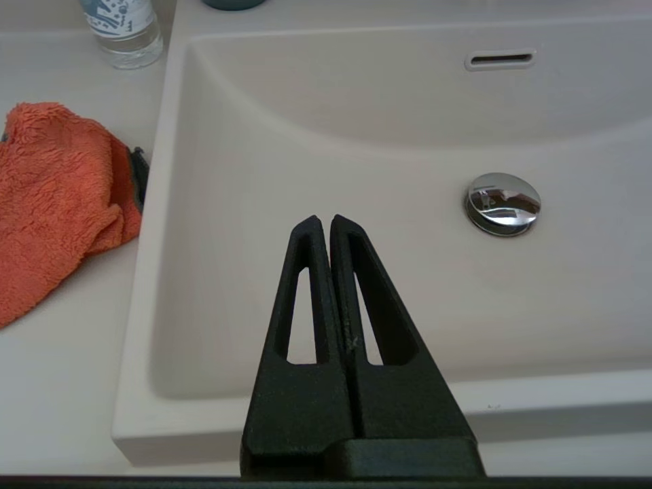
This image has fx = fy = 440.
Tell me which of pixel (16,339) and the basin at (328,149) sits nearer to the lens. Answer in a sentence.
Between the basin at (328,149) and pixel (16,339), the nearer to the camera turns out to be pixel (16,339).
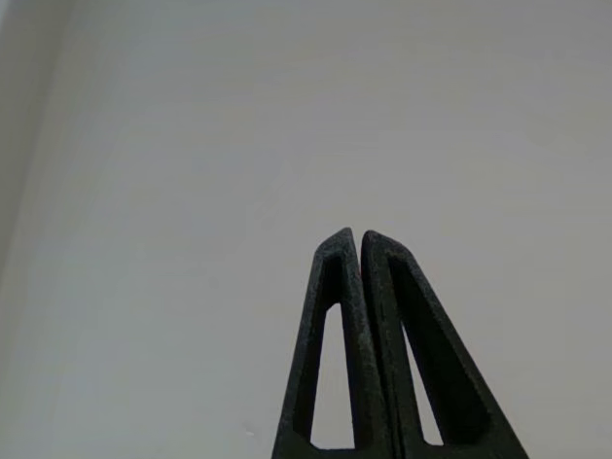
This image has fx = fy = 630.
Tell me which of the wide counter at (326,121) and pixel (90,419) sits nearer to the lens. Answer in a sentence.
Between pixel (90,419) and the wide counter at (326,121), the nearer to the camera turns out to be pixel (90,419).
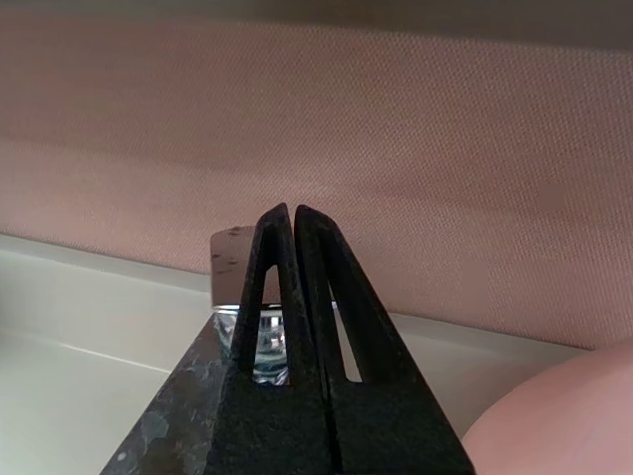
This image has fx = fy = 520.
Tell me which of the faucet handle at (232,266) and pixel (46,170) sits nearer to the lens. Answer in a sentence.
Between pixel (46,170) and the faucet handle at (232,266), the nearer to the camera turns out to be the faucet handle at (232,266).
